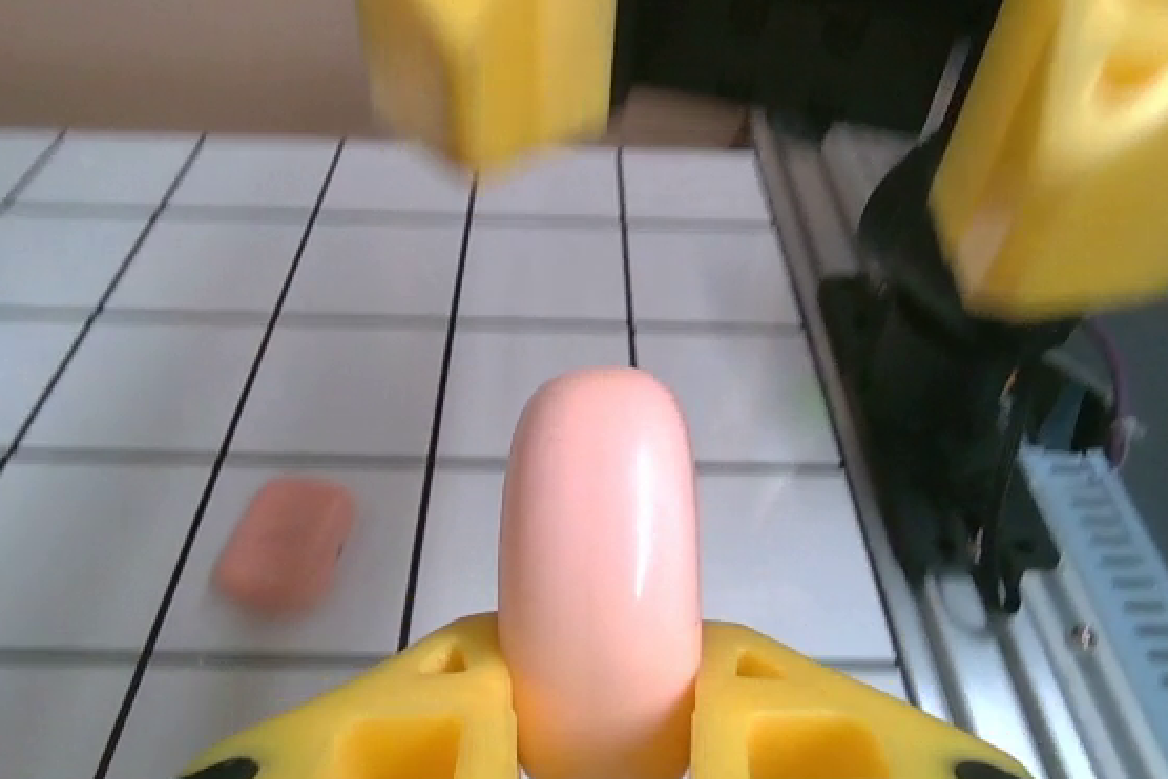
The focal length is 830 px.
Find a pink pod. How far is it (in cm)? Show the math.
Pixel: (597, 565)
Edge pixels: (501, 591), (698, 591)
Span in pixels = 698 − 501 = 197 px
Physical span ≈ 1.8 cm
Depth = focal length × physical span ÷ span in pixels = 830 × 1.8 ÷ 197 = 7.6 cm
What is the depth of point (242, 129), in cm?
66.0
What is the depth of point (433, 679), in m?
0.075
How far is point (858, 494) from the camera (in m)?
0.391
